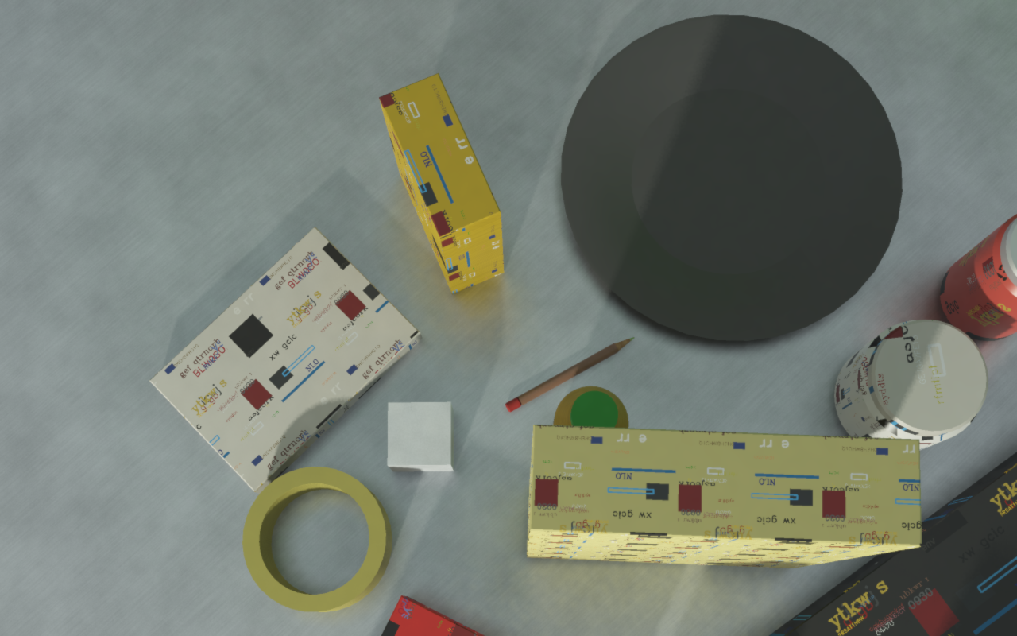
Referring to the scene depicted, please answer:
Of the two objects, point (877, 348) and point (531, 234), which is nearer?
point (877, 348)

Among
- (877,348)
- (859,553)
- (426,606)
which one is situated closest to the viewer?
(859,553)

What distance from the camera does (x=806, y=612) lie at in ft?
3.17

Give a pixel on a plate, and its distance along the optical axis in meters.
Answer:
(731, 177), 1.056 meters

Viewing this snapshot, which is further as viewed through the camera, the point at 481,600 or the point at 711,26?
the point at 711,26

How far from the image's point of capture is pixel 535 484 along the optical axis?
683 millimetres

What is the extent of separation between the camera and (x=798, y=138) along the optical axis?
1.06 m

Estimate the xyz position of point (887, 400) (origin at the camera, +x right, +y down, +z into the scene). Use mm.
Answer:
(250, 54, 919)

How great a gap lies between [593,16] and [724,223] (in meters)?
0.20

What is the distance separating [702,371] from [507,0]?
329 mm

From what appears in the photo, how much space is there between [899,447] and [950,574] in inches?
11.68

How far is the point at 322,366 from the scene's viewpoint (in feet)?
3.31

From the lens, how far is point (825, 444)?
0.69 metres

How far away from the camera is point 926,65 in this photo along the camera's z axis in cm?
107.8

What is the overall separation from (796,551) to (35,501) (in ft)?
1.84

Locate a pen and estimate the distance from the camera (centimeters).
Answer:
(566, 375), 102.2 centimeters

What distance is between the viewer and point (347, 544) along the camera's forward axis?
100.6 cm

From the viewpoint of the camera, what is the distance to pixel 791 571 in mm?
999

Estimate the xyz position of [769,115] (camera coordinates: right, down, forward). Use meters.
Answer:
(0.200, -0.155, 1.066)
